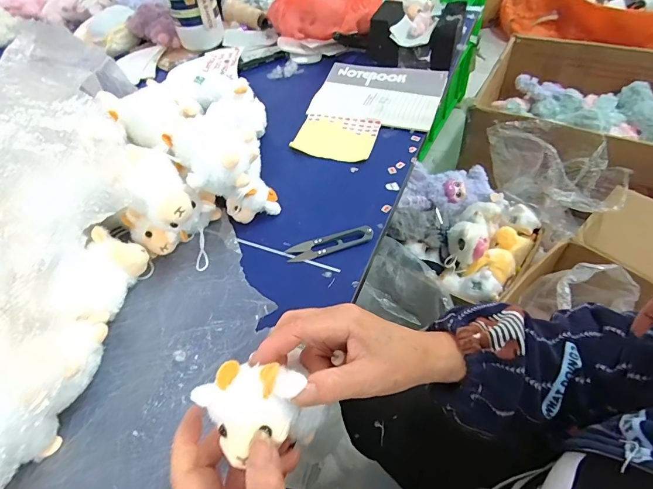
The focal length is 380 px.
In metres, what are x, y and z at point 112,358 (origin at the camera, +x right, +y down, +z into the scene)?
(-0.214, 0.114, 0.377)

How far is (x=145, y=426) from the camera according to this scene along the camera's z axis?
1.079 ft

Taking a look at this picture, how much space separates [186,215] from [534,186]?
0.601m

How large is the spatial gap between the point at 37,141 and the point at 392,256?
60.1 cm

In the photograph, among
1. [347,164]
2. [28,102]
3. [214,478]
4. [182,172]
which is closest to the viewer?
[214,478]

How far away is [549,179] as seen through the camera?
25.63 inches

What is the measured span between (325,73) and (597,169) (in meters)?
0.574

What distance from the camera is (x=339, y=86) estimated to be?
64.6 centimetres

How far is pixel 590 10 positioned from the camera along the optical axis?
137.4 cm

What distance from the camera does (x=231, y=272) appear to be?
42.9cm

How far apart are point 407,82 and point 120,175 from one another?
466 mm

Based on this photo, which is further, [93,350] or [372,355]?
[93,350]

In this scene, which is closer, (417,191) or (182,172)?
(182,172)

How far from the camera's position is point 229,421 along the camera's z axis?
0.234m

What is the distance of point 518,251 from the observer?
2.492 ft

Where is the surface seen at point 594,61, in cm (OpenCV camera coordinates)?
(85.6, -58.6, 119.8)

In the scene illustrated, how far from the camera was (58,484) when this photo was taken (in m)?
0.304

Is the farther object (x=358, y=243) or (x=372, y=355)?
(x=358, y=243)

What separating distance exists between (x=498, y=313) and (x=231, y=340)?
0.820 ft

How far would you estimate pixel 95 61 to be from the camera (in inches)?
20.40

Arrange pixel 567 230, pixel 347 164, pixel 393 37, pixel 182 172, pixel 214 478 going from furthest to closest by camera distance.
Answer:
pixel 567 230, pixel 393 37, pixel 347 164, pixel 182 172, pixel 214 478

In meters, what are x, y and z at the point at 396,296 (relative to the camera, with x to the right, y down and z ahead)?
(0.140, 0.103, 0.747)

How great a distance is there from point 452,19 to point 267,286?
0.538 meters
